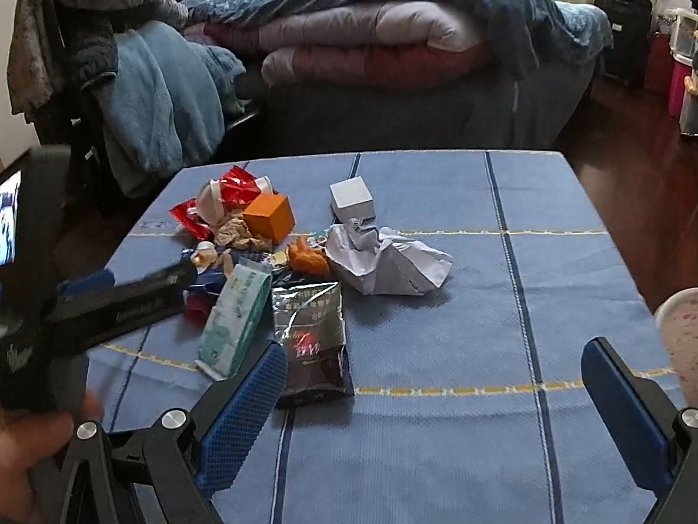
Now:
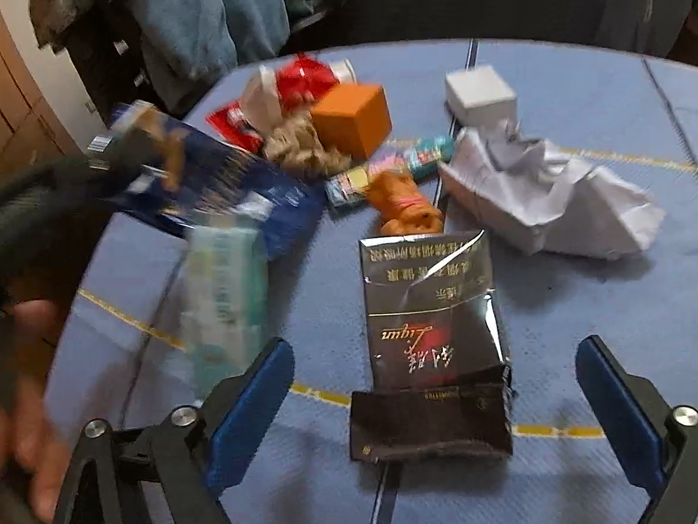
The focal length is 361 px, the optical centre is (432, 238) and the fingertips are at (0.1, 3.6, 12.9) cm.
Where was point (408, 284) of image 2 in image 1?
[295, 310]
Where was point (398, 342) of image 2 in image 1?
[290, 341]
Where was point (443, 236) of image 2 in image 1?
[317, 285]
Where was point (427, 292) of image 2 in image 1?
[306, 315]
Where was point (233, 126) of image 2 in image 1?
[190, 219]
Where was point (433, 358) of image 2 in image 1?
[309, 349]
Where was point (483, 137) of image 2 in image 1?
[346, 228]
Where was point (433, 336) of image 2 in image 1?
[309, 338]
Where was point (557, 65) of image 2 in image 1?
[415, 167]
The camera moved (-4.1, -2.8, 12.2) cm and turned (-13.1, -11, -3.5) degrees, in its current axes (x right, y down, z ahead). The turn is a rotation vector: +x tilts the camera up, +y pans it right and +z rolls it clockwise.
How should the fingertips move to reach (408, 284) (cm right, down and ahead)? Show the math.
In image 1: (295, 310)
Lens distortion: too large to triangulate
Estimated depth: about 13.5 cm
Right of the camera = (x - centre x) * depth / focal length = (408 - 432) * 13.5 / 361 = -0.9 cm
Down from the camera = (y - centre y) * depth / focal length = (284 - 238) * 13.5 / 361 = 1.7 cm
Offset = (right, down, depth) - fingertips = (-0.9, 1.7, 13.5) - (0.1, 3.6, 12.9) = (-1.0, -1.9, 0.6) cm
Between the fingers? maybe
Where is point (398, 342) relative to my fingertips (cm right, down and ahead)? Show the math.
In image 1: (290, 341)
Lens distortion: too large to triangulate
Estimated depth: about 12.3 cm
Right of the camera: about -1.2 cm
Down from the camera: about 3.7 cm
Offset = (right, down, depth) - fingertips = (-1.2, 3.7, 12.3) - (0.1, 3.6, 12.9) = (-1.3, 0.1, -0.6) cm
Between the fingers? yes
